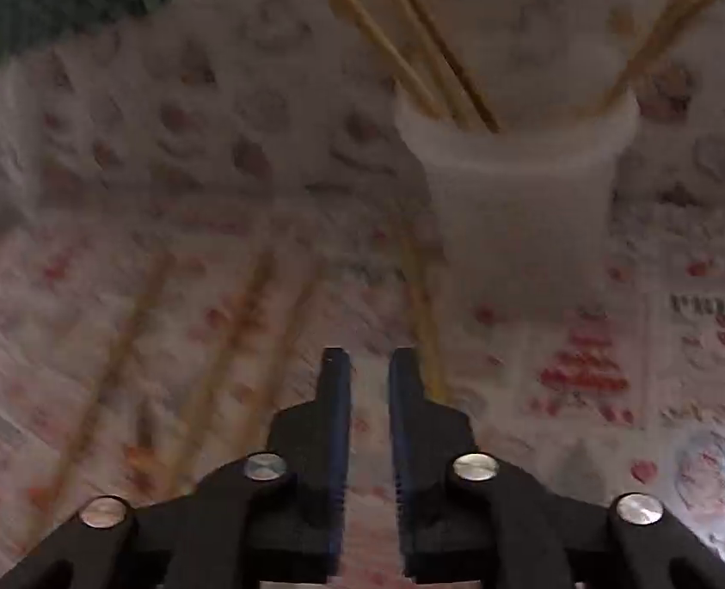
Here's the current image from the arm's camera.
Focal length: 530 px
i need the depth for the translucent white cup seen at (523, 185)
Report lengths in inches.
6.7 inches.
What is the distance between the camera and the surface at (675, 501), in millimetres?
160 millimetres.
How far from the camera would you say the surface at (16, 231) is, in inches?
17.3 inches.
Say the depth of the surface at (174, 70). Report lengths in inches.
11.4 inches.
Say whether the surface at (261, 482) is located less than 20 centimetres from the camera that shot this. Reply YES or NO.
YES.
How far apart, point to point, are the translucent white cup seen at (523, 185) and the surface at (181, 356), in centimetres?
18.9 centimetres.
